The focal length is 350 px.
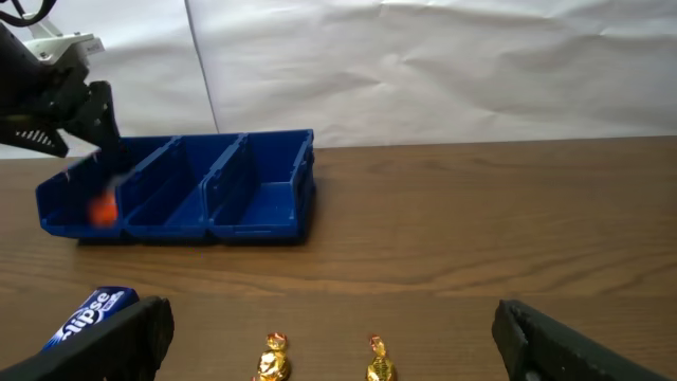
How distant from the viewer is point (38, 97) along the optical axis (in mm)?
307

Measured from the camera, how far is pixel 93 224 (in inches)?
16.60

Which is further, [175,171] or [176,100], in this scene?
[176,100]

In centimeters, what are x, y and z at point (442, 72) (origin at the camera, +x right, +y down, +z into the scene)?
(16.1, -18.5, 52.6)

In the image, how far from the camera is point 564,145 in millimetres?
548

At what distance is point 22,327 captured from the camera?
0.310 metres

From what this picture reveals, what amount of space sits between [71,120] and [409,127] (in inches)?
17.69

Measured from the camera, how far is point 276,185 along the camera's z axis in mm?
492

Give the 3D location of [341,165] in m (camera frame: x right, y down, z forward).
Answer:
(0.007, -0.044, 0.544)

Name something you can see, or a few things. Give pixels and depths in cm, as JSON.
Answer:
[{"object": "blue pack", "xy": [91, 315], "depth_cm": 28.4}, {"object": "tray", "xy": [264, 191], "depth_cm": 48.2}]

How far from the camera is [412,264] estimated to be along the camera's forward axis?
345 mm

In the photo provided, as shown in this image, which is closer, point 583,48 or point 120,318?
point 120,318

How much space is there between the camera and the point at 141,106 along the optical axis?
590 millimetres

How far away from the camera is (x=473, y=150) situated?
55.6 centimetres

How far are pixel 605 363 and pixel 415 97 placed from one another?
0.524 metres

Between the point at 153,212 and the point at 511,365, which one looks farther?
the point at 153,212

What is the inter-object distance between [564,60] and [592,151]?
0.144 meters

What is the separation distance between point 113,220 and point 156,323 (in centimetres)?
38.0
